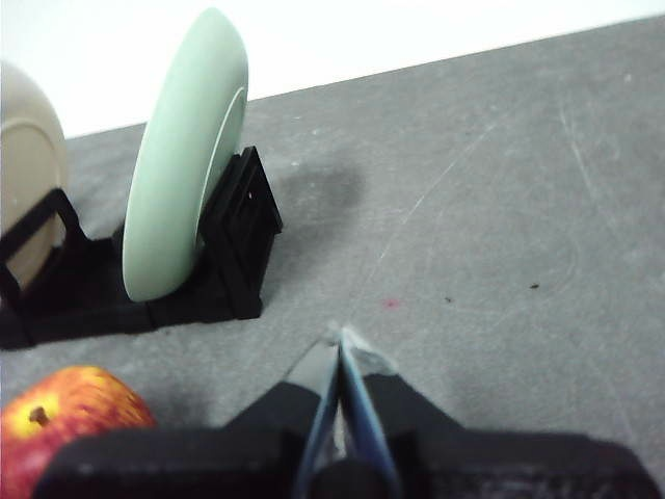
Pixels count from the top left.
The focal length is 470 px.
Which lies at the greater depth: the surface at [528, 165] or the apple seen at [68, 421]? surface at [528, 165]
Find the depth of the surface at [605, 377]. Answer in inches. Number only. 9.1
Which object lies further away from the lens, the surface at [21, 445] or the surface at [190, 414]? surface at [190, 414]
Looking at this photo, is the surface at [20, 456] farther from the camera than the surface at [466, 97]? Yes or no? No
Less than 7.9 inches between the lens and the surface at [520, 278]? Yes or no? No
need distance the surface at [466, 97] to the apple seen at [68, 421]
Answer in inches. Number only. 20.4
